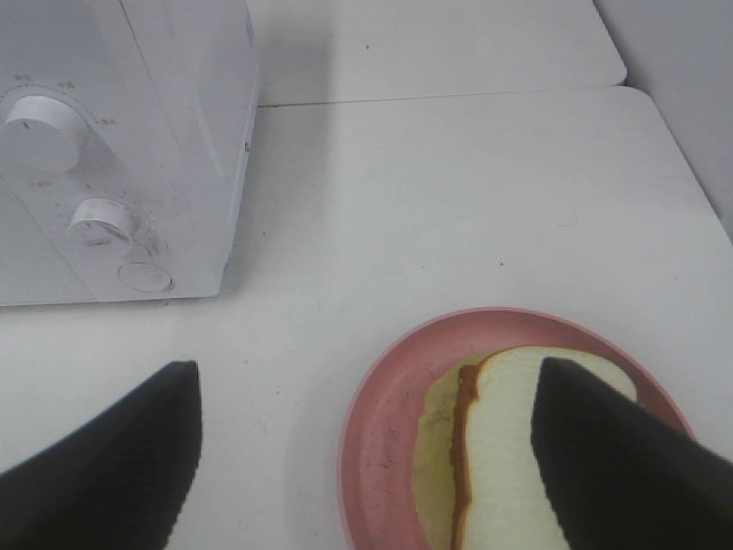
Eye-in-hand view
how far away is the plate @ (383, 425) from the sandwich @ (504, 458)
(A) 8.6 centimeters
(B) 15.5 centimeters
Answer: A
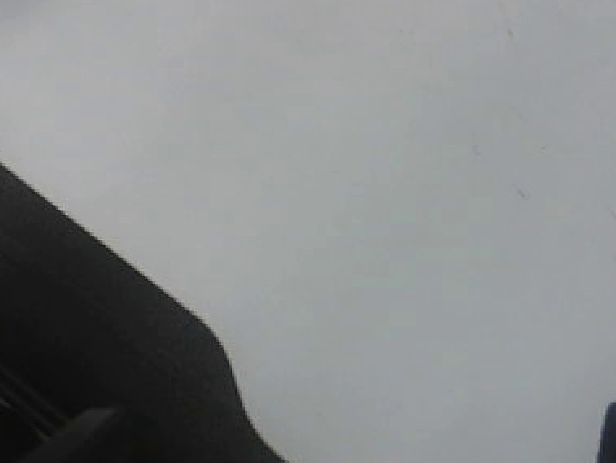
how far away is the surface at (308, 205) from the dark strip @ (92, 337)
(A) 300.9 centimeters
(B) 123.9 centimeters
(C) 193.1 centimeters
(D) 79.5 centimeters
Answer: D
